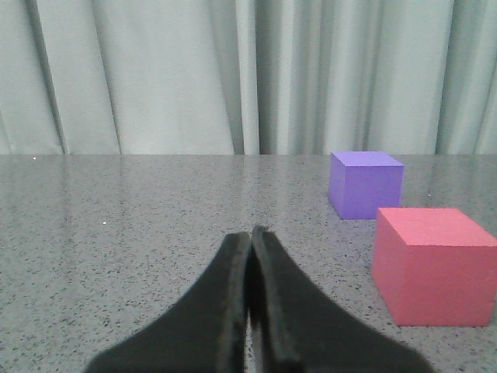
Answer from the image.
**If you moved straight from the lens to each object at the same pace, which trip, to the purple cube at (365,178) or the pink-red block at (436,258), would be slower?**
the purple cube

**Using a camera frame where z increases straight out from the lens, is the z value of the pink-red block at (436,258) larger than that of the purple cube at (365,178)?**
no

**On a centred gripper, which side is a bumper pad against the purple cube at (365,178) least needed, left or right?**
left

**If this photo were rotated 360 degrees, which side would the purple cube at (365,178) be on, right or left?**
right

